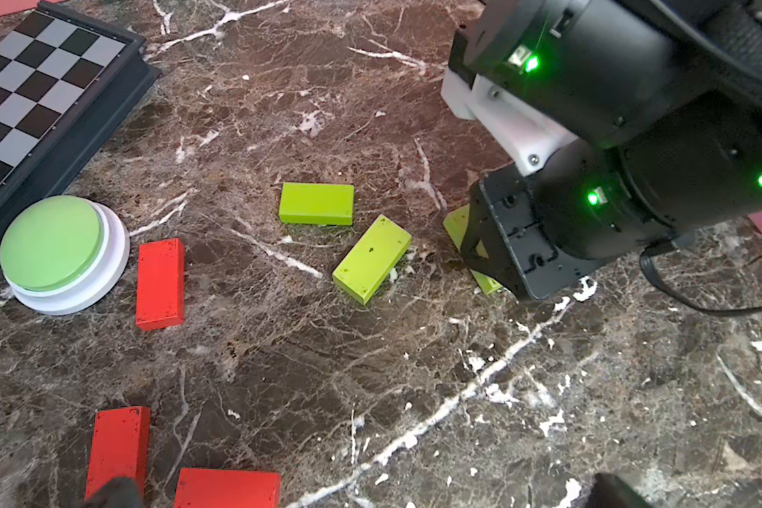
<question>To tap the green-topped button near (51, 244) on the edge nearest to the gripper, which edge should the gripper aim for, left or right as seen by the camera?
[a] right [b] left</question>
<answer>a</answer>
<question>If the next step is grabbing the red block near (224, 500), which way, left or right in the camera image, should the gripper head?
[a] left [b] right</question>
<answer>a</answer>
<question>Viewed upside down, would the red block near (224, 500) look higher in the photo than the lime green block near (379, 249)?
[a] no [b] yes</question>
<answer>b</answer>
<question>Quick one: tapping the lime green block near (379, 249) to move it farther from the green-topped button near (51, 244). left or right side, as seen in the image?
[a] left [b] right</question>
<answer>a</answer>
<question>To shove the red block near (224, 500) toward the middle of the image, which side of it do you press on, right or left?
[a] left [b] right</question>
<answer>a</answer>
